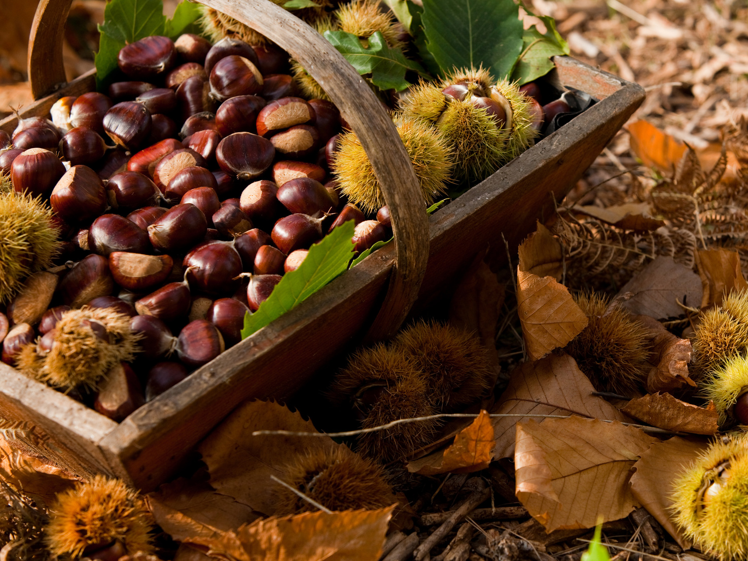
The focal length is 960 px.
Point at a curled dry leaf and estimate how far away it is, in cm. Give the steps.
Position in the image: (576, 469)
Opposite edges: (516, 478), (655, 440)
Apparent span = √((655 − 516)² + (478 − 440)²) = 144 px
Actual span ≈ 6.4 cm
Depth = focal length × actual span / apparent span = 960 × 6.4 / 144 = 42.7 cm
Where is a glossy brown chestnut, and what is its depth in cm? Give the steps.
Position in the image: (139, 270)
Opposite edges: (109, 268), (171, 271)
Apparent span = √((171 − 109)² + (271 − 268)²) = 62 px
Actual span ≈ 2.7 cm
Depth = focal length × actual span / apparent span = 960 × 2.7 / 62 = 41.8 cm
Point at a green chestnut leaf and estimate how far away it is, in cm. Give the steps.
Position in the image: (375, 59)
Opposite edges: (324, 32), (426, 76)
Apparent span = √((426 − 324)² + (76 − 32)²) = 111 px
Actual span ≈ 6.1 cm
Depth = focal length × actual span / apparent span = 960 × 6.1 / 111 = 52.8 cm
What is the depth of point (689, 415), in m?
0.445
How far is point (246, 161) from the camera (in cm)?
47.7
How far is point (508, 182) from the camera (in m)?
0.481
